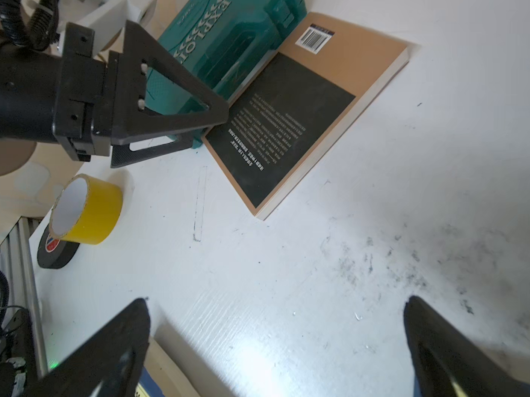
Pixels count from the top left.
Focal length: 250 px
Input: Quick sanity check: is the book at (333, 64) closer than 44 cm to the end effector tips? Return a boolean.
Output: true
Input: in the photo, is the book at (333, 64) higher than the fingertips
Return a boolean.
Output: true
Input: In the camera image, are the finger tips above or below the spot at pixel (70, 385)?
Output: above
